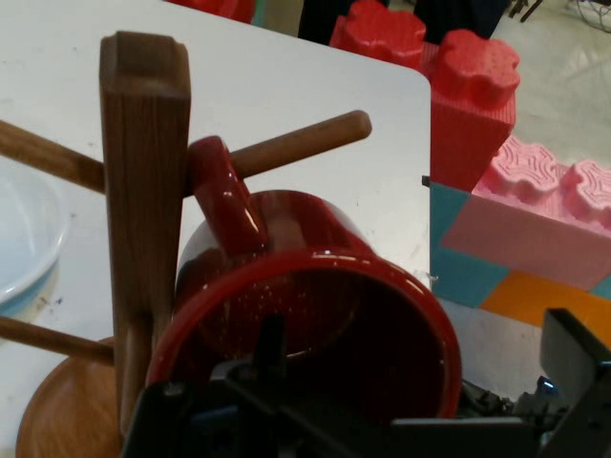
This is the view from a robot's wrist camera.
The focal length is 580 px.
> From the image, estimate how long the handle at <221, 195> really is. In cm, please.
From one end to the other, the handle at <221, 195> is roughly 4.0cm.
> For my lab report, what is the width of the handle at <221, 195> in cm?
To grasp the handle at <221, 195>, the gripper must open about 1.5cm.
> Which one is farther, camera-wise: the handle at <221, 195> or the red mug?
Out of the handle at <221, 195> and the red mug, the one further from the camera is the red mug.
